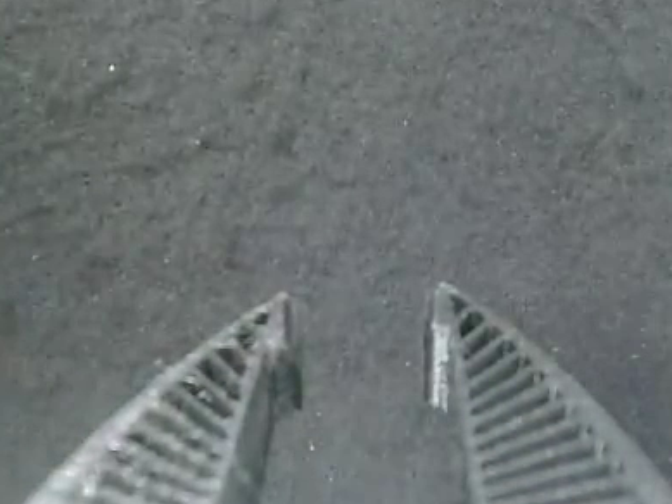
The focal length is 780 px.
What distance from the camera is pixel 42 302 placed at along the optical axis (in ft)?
0.665

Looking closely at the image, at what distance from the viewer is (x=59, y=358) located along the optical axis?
19.8cm

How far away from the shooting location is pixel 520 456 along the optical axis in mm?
97

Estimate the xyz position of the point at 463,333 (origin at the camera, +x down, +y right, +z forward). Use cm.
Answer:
(1.4, 2.1, 12.9)

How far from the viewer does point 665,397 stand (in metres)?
0.198

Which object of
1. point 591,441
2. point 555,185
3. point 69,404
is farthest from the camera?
point 555,185

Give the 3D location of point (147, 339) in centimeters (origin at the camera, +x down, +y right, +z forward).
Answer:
(2.2, -4.7, 20.0)

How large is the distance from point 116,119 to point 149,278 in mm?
47

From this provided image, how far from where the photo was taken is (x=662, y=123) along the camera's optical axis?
0.222 meters

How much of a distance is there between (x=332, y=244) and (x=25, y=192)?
82 millimetres

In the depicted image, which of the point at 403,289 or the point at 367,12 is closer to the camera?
the point at 403,289

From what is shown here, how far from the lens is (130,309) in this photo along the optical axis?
202mm

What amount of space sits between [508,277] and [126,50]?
0.409 ft

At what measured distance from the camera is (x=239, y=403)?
0.356ft

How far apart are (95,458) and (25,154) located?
0.459 ft

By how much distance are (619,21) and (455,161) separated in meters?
0.070

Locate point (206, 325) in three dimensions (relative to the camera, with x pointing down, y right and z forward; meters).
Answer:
(0.019, -0.033, 0.201)

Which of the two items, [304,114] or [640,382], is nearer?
[640,382]

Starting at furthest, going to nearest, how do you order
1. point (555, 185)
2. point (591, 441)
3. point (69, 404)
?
point (555, 185) > point (69, 404) > point (591, 441)

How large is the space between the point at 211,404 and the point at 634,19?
187mm

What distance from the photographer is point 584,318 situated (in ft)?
0.670

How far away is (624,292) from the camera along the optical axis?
0.207 metres
